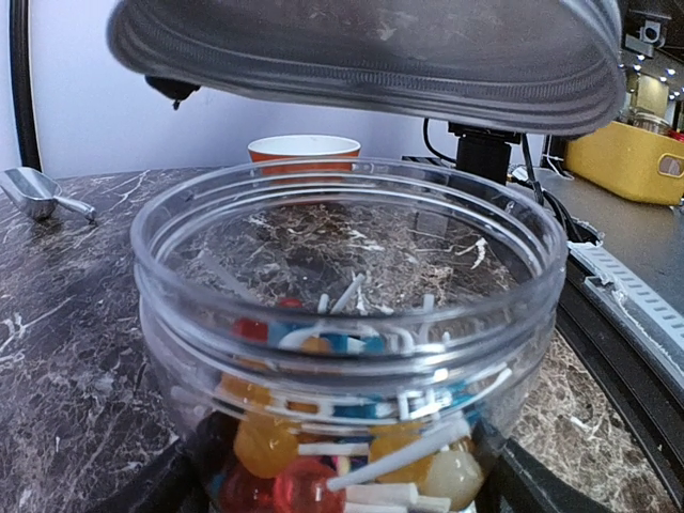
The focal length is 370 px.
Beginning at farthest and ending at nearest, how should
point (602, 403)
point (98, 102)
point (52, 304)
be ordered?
point (98, 102)
point (52, 304)
point (602, 403)

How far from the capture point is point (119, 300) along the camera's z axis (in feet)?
0.676

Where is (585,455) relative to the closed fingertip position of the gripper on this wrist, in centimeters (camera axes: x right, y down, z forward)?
(10.2, 2.8, 1.9)

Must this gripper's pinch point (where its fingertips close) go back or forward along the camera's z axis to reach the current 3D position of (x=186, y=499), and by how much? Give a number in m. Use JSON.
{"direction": "back", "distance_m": 0.020}

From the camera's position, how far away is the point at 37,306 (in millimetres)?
192

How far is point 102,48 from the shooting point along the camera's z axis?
48.2cm

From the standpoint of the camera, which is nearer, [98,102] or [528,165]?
[528,165]

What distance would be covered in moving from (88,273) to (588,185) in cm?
68.9

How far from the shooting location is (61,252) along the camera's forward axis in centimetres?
26.1

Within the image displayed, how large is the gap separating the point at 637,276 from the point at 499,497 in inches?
11.05

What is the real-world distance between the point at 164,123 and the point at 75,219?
0.951 feet

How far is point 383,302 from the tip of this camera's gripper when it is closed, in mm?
128

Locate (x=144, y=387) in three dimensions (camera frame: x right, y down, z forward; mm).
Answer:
(-87, 59, 147)

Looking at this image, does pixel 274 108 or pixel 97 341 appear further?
pixel 274 108

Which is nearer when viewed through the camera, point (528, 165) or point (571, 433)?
point (571, 433)

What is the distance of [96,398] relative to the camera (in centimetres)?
13.6

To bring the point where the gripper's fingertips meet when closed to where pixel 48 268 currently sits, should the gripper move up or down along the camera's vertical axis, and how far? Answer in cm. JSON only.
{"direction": "up", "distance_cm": 4.6}

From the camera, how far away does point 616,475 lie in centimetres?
10.0

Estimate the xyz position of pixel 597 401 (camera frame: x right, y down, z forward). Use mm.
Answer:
(129, 70, 137)

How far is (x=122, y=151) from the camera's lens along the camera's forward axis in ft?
1.868

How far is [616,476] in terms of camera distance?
0.327 ft

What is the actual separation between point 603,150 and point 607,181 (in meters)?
0.052

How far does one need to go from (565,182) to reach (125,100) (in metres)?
0.763

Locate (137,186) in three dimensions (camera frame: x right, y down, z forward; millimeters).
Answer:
(-259, -95, 432)

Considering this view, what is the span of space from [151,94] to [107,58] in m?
0.118

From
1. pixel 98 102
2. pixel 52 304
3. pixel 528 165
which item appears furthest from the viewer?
pixel 98 102

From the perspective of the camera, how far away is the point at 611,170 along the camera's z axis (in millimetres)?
464
